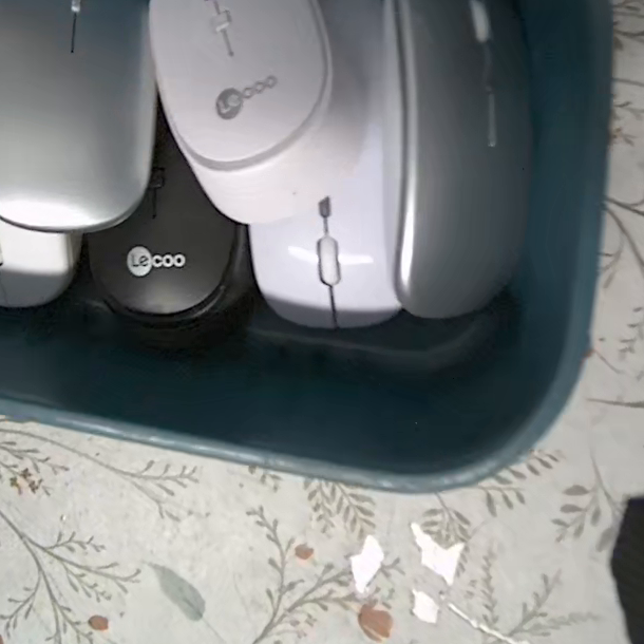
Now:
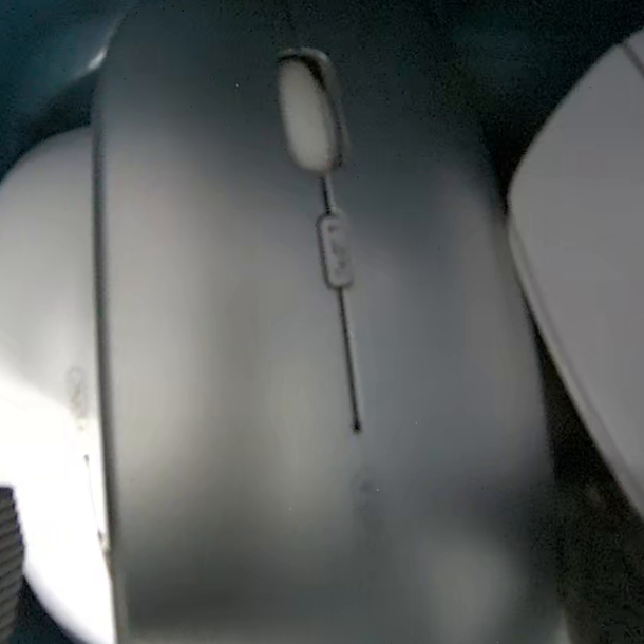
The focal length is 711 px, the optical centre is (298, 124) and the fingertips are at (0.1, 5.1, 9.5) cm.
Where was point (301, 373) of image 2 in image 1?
[54, 36]
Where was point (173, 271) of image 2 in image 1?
[14, 8]
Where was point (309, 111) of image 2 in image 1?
out of view
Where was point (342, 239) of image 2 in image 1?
out of view
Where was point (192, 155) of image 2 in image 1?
out of view
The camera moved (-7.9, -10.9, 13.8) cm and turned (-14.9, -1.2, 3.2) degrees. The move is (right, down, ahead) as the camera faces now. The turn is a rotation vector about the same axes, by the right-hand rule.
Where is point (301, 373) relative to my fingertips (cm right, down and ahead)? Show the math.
Match in image 1: (54, 36)
Lens distortion: small
Without the rotation = (54, 36) rotated by (14.9, 1.2, -3.2) degrees = (45, -146)
Shift in y = -146 - 373 = -519 px
Pixels from centre = -146 - 124 = -270 px
Depth = (focal length * move down - pixels from centre * move ahead) / shift = (711 * (-10.9) - (-270) * 13.8) / (-519) = (-7749.9 - (-3726)) / (-519) = -4023.9 / (-519) = 7.8 cm
Right of the camera ~ 0.0 cm
Down from the camera ~ 2.5 cm
Offset = (right, down, depth) - fingertips = (0.0, 2.5, 7.8) - (0.1, 5.1, 9.5) = (-0.1, -2.6, -1.7) cm
If I closed now, would that point be between the fingertips? no
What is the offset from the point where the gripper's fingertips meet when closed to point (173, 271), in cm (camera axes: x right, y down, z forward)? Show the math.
Match in image 1: (14, 8)
Lens distortion: small, but non-square pixels can throw off triangulation
Depth ~ 8.5 cm
Right of the camera ~ -1.5 cm
Down from the camera ~ 1.6 cm
Offset = (right, down, depth) - fingertips = (-1.5, 1.6, 8.5) - (0.1, 5.1, 9.5) = (-1.6, -3.5, -1.0) cm
If I closed now, would that point be between the fingertips? no
